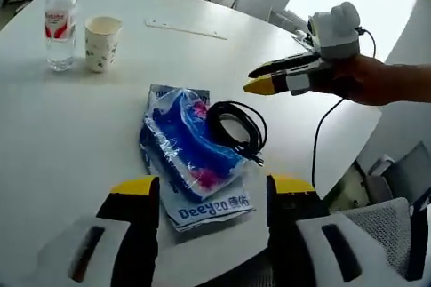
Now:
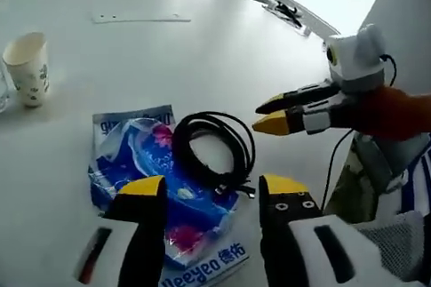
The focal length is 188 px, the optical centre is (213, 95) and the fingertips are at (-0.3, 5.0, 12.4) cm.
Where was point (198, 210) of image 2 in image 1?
[221, 153]
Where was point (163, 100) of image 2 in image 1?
[204, 87]
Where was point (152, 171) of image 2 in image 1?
[192, 125]
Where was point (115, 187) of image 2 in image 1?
[162, 133]
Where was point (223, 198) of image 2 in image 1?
[239, 153]
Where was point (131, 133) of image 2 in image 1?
[182, 97]
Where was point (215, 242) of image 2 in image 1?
[227, 188]
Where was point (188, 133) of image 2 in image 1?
[218, 114]
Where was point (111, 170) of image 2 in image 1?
[160, 121]
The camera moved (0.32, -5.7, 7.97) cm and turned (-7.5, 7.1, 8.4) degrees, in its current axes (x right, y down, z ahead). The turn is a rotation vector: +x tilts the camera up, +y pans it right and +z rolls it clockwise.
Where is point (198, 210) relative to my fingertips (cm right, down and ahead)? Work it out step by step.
In image 1: (221, 153)
Lens distortion: too large to triangulate
Estimated depth ~ 13.8 cm
Right of the camera ~ -1.3 cm
Down from the camera ~ 9.8 cm
From the fingertips = (right, down, depth) - fingertips = (-1.3, 9.8, 13.8) - (-0.3, 5.0, 12.4) = (-1.0, 4.8, 1.4) cm
Would closing now pinch that exact spot? no
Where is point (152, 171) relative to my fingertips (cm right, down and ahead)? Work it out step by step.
In image 1: (192, 125)
Lens distortion: too large to triangulate
Estimated depth ~ 15.4 cm
Right of the camera ~ -5.6 cm
Down from the camera ~ 6.9 cm
From the fingertips = (right, down, depth) - fingertips = (-5.6, 6.9, 15.4) - (-0.3, 5.0, 12.4) = (-5.3, 1.9, 3.0) cm
Would closing now pinch that exact spot? no
